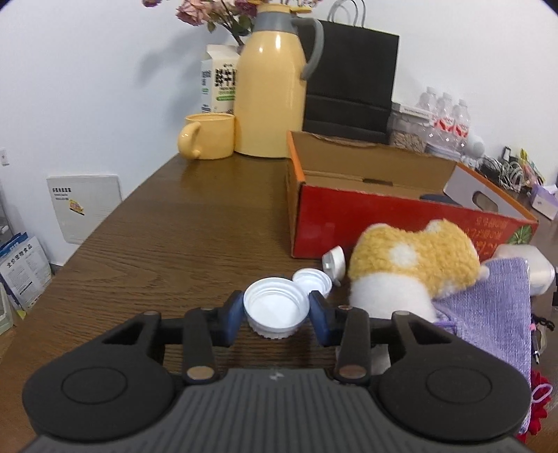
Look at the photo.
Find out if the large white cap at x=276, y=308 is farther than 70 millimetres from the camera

yes

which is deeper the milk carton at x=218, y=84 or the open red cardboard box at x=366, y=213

The milk carton is further.

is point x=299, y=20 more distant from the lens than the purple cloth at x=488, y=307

yes

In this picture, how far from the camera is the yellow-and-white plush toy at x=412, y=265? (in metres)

Estimated at 0.148 metres.

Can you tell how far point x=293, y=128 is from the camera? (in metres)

I'd estimate 0.469 metres.

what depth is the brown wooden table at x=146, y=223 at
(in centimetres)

Around 26.3 centimetres.

